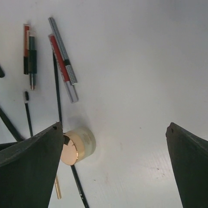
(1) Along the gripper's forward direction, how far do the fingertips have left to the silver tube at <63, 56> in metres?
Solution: 0.193
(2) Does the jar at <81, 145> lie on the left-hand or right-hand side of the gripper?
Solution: left
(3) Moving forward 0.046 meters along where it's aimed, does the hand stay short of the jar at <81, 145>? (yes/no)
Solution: yes
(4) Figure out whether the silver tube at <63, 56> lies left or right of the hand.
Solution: left
